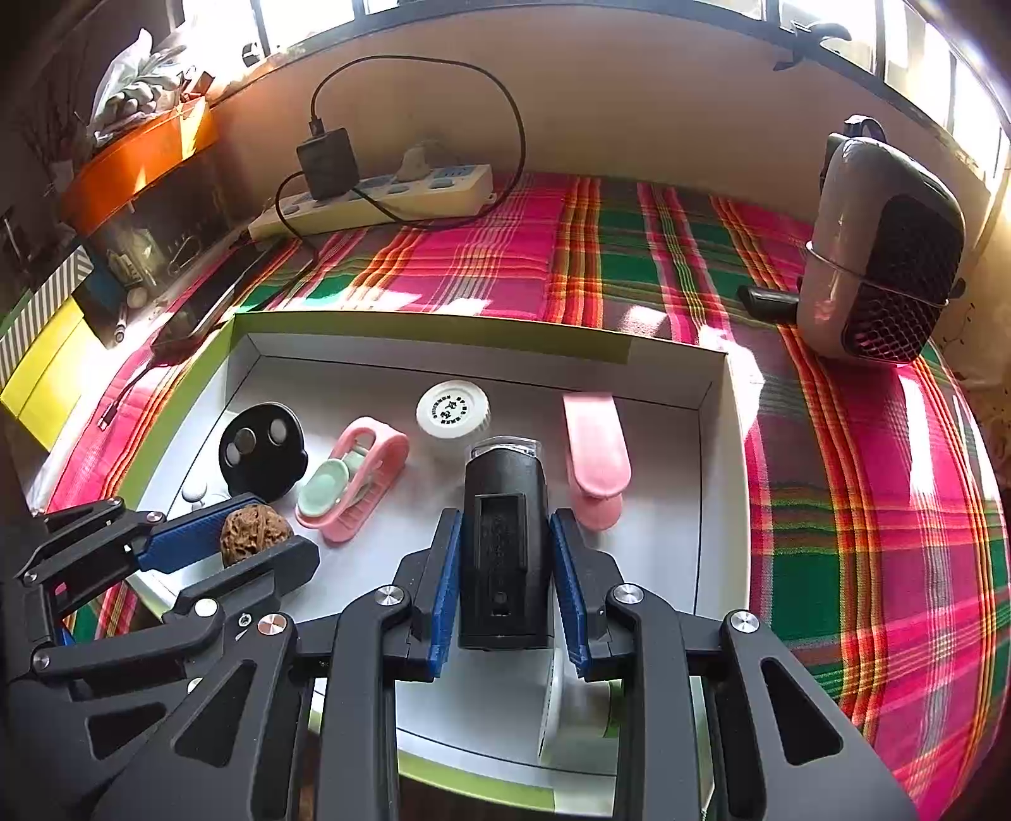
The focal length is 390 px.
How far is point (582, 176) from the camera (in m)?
0.334
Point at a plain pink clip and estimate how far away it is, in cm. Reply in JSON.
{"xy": [598, 468], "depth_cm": 11.3}
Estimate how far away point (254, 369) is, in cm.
19.2
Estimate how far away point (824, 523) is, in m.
0.116
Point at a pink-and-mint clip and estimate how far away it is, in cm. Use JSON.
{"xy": [345, 489], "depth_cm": 12.2}
